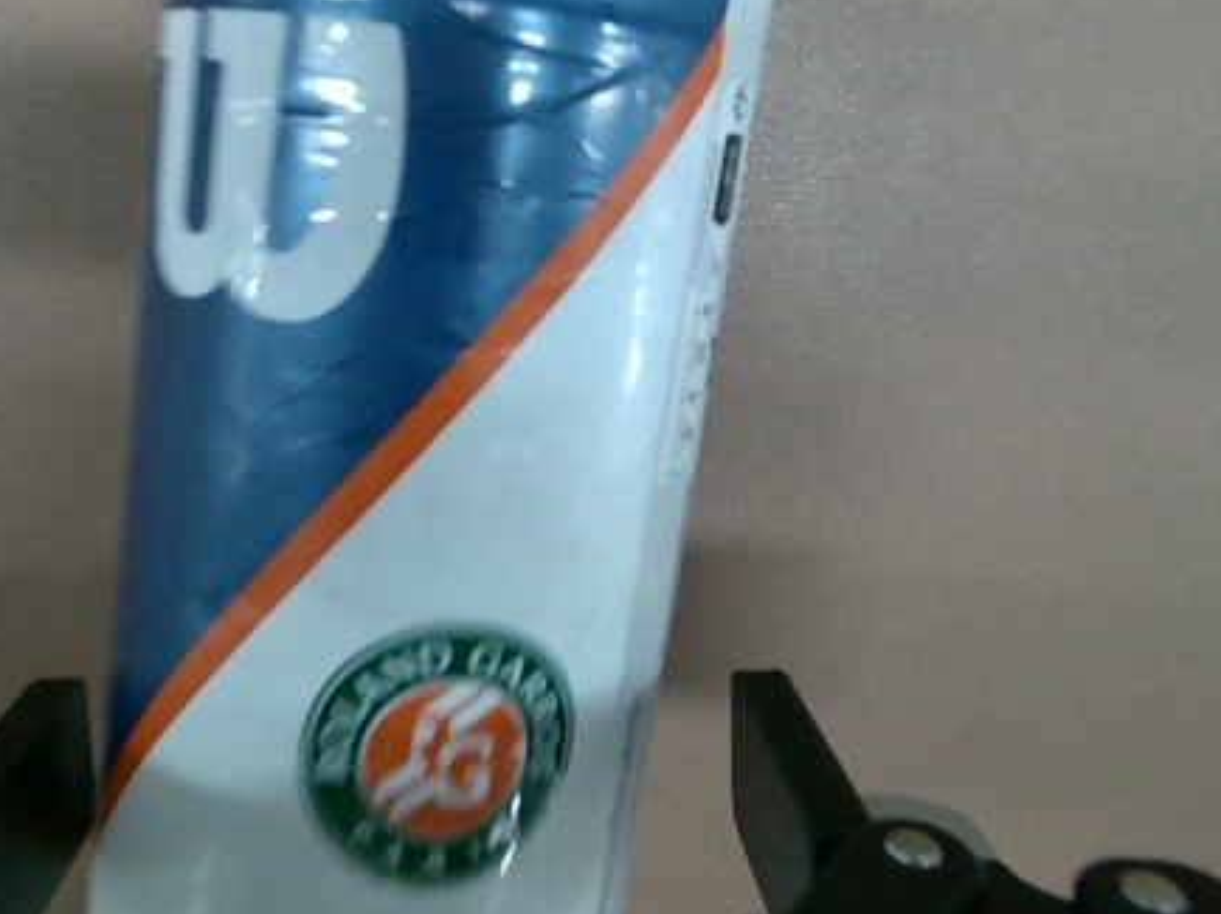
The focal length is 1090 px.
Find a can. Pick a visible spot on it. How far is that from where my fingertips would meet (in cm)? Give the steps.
Where the fingertips would meet: at (413, 693), depth ~ 16.4 cm
Can: at (462, 32), depth ~ 9.9 cm
Forward = object depth - fingertip depth = 9.9 - 16.4 = -6.5 cm
Right of the fingertips ~ 0.9 cm
Down from the fingertips ~ -8.4 cm
Total distance = sqrt(forward**2 + right**2 + down**2) = sqrt((-6.5)**2 + 0.9**2 + (-8.4)**2) = 10.7 cm
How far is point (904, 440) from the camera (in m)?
0.182
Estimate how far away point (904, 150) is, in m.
0.175
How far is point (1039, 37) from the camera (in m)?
0.173
